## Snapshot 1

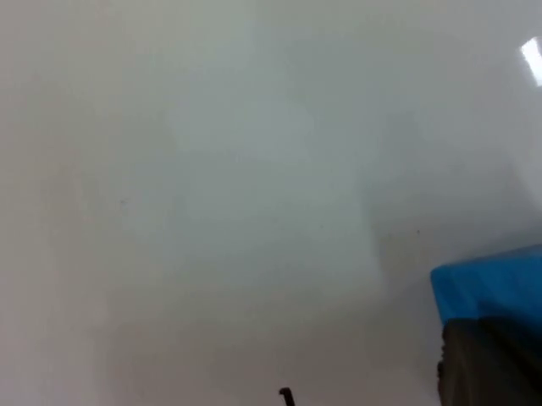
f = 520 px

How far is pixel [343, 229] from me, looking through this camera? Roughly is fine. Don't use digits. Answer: fifteen centimetres
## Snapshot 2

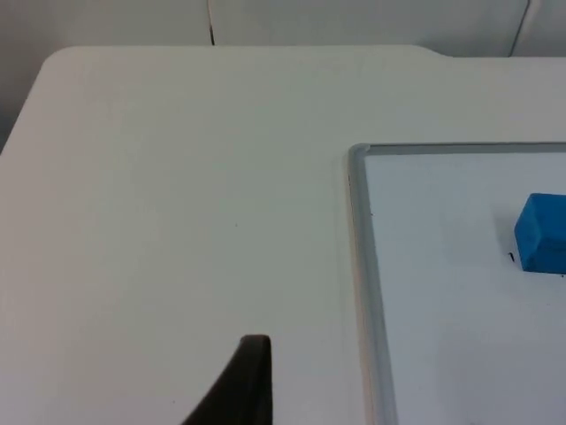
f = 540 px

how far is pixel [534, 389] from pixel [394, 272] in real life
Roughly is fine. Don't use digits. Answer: fourteen centimetres
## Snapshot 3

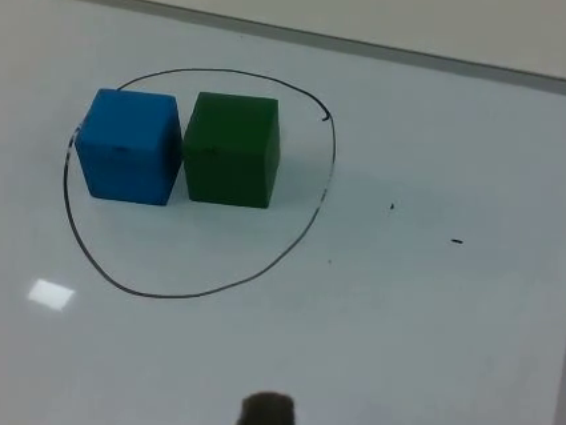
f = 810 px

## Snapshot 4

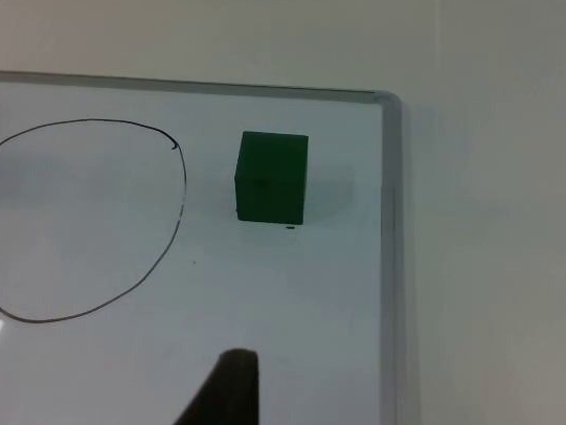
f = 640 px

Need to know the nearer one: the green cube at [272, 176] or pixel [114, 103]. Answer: the green cube at [272, 176]
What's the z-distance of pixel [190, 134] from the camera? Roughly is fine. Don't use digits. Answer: fifty-six centimetres
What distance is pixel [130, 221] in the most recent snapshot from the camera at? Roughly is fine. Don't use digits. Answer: forty-nine centimetres
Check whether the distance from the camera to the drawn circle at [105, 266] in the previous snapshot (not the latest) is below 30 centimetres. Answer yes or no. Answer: no
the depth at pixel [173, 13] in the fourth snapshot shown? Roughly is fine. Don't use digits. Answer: seventy centimetres
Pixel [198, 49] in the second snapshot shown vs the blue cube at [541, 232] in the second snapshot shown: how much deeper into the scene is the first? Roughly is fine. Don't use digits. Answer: twenty-six centimetres
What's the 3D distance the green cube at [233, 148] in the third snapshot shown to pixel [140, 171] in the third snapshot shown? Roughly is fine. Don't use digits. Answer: six centimetres
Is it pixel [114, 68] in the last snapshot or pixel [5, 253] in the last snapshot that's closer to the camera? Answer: pixel [5, 253] in the last snapshot
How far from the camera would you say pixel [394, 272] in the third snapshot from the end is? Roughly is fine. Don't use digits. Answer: forty-eight centimetres
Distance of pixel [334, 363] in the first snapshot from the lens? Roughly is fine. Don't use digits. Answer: fourteen centimetres
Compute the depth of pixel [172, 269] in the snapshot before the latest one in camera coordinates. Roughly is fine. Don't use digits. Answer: forty-eight centimetres
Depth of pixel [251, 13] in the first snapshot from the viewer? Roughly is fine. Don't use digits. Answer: fifteen centimetres
